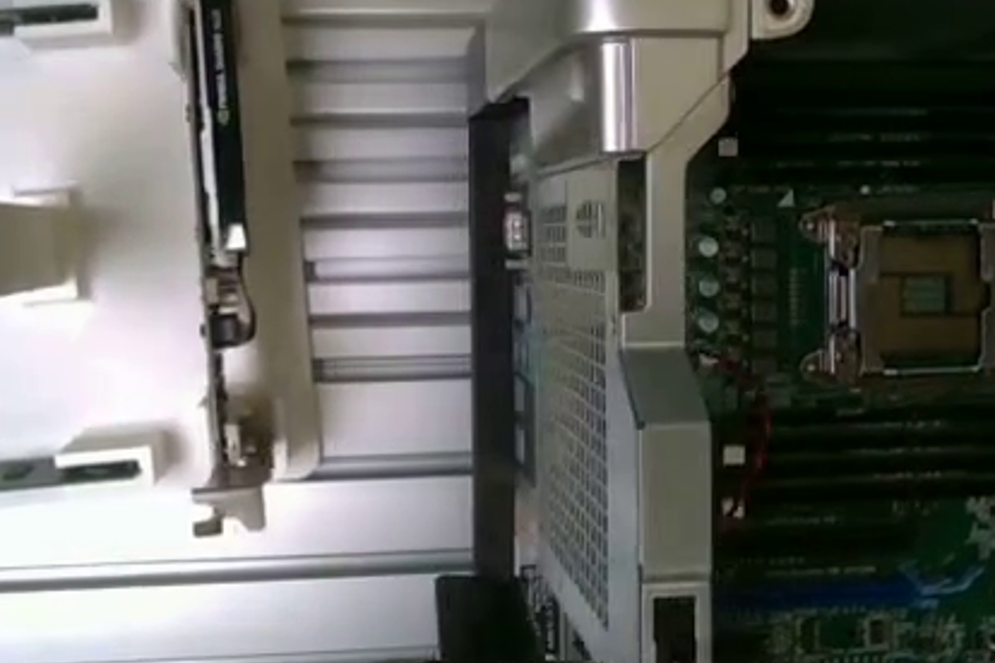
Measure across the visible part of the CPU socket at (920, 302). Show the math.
True span ≈ 6.9 cm
Opposite edges: (920, 202), (920, 375)
Span in pixels = 375 − 202 = 173 px
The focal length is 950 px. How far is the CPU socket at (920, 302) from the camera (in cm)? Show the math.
Distance = focal length × true span / span in pixels = 950 × 6.9 / 173 = 37.9 cm
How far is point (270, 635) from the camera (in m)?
0.378
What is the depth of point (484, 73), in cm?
33.4
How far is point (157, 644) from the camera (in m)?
0.375
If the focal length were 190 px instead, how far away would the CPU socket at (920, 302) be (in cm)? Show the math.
Distance = focal length × true span / span in pixels = 190 × 6.9 / 173 = 7.6 cm
